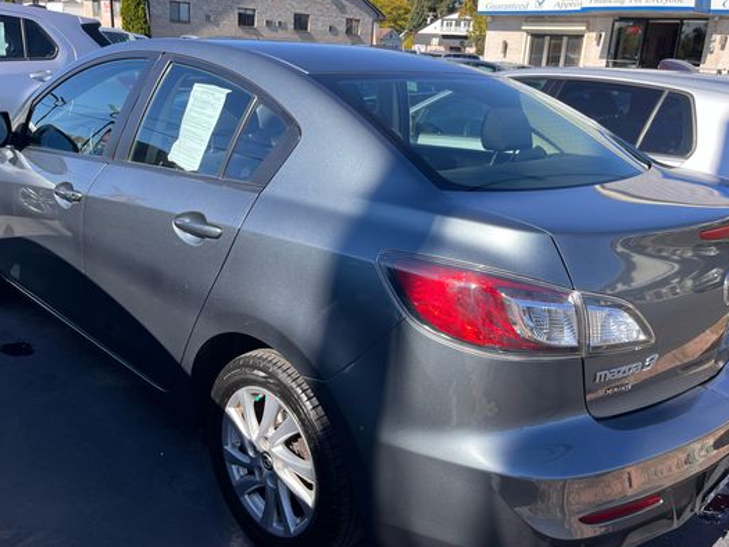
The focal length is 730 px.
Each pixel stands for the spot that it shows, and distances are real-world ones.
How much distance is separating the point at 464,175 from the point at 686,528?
5.54ft

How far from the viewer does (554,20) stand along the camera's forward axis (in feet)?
74.1

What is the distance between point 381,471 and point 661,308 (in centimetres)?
88

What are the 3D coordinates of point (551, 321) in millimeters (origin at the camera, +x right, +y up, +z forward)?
(464, -119, 1814)

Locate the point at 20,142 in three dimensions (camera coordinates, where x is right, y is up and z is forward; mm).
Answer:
(-1743, 664, 3706)

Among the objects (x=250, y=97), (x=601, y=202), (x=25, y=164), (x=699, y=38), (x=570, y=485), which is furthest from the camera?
(x=699, y=38)

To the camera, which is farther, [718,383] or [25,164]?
[25,164]

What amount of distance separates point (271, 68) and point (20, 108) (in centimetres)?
211

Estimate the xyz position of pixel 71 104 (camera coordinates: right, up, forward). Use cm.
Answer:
(-143, 82, 356)

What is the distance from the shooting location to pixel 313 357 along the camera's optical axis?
6.85 ft

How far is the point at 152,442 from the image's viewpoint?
3.18 m

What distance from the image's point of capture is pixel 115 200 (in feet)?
9.52

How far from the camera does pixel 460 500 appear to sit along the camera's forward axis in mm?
1854

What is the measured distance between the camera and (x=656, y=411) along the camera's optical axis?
2042 mm

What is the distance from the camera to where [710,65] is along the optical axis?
63.7 feet

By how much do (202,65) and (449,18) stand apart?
67.8 metres

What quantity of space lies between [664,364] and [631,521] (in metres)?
0.44

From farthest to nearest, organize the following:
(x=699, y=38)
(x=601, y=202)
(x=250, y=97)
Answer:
(x=699, y=38) > (x=250, y=97) > (x=601, y=202)

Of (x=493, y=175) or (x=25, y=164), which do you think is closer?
(x=493, y=175)

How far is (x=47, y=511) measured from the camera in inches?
106

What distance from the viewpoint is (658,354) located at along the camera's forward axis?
2.02m

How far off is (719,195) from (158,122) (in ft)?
6.89
